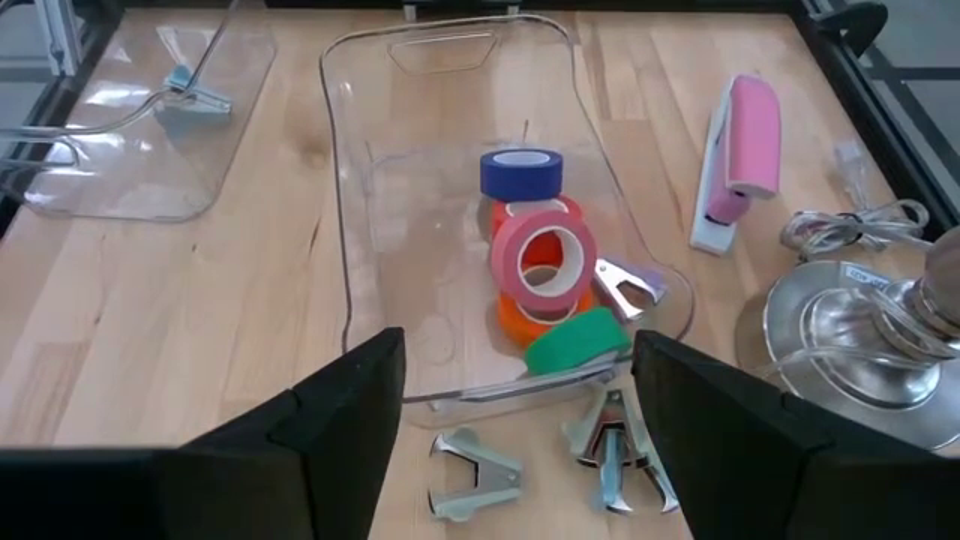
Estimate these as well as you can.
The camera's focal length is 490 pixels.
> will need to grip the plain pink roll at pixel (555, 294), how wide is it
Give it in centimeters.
6.3cm
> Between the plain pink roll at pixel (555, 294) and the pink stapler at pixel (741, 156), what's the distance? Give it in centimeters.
16.8cm
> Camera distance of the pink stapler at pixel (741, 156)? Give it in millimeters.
332mm
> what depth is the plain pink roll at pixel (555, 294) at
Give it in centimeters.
29.4cm
